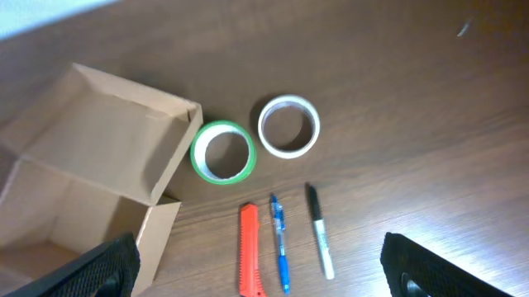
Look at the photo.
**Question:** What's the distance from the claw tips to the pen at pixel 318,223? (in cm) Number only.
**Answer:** 31.9

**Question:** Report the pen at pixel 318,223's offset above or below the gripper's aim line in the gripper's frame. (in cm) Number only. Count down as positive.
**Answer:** 19.4

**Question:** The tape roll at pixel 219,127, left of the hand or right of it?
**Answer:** left

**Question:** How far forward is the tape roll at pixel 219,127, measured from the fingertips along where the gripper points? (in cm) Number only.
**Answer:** 29.7

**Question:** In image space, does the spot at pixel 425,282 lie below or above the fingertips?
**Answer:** below

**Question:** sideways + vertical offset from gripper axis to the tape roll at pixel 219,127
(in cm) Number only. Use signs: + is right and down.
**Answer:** [-6.4, 6.5]

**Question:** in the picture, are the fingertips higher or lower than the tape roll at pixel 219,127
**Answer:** lower

